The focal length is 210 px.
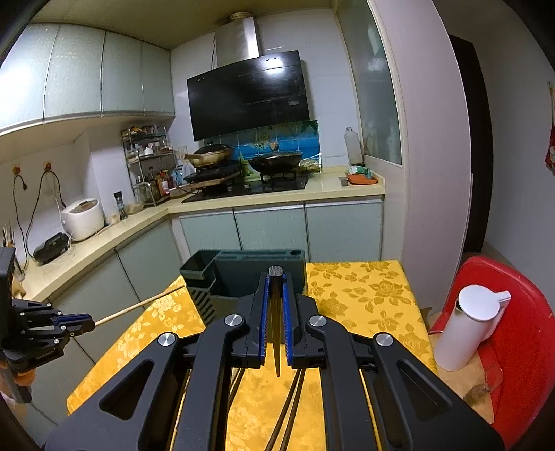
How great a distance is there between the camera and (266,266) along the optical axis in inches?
13.30

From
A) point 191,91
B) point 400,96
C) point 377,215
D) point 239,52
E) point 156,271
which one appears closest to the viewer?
point 400,96

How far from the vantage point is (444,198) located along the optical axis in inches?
23.34

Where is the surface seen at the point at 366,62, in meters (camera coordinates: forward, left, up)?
(0.759, -0.453, 0.825)

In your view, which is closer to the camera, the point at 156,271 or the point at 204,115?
the point at 156,271

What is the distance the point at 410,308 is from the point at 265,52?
169.4 cm

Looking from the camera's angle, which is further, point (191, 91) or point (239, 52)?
point (191, 91)

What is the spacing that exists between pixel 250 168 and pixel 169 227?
72.7 cm

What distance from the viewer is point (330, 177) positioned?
1.26 meters

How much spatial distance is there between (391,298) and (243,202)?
32.34 inches

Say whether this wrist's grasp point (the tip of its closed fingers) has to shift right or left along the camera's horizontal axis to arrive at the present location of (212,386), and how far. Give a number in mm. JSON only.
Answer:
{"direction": "left", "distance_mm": 17}

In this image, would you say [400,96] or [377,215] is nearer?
[400,96]

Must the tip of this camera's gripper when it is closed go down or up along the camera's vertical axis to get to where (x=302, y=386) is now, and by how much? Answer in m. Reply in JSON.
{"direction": "down", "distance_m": 0.208}

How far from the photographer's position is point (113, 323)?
0.68 meters

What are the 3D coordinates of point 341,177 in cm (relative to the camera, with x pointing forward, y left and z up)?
(119.0, -38.7, 29.3)

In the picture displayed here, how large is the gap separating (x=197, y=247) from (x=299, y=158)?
2.604 feet

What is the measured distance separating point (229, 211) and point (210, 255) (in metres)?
0.71

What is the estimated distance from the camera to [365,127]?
1.16m

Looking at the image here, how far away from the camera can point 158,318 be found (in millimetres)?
440

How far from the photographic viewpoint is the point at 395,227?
78.2 centimetres

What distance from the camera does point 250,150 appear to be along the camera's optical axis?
148.5cm

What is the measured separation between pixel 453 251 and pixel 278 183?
99.6cm

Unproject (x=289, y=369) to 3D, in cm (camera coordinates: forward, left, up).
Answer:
(29.5, -2.2, -23.4)

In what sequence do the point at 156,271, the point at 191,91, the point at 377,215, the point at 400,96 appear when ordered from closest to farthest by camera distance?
the point at 400,96 < the point at 377,215 < the point at 156,271 < the point at 191,91

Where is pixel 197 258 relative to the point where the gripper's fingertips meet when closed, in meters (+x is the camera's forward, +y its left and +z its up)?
(0.263, 0.153, -0.023)

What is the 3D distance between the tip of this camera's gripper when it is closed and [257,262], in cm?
21.1

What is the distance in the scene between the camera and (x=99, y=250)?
2.225ft
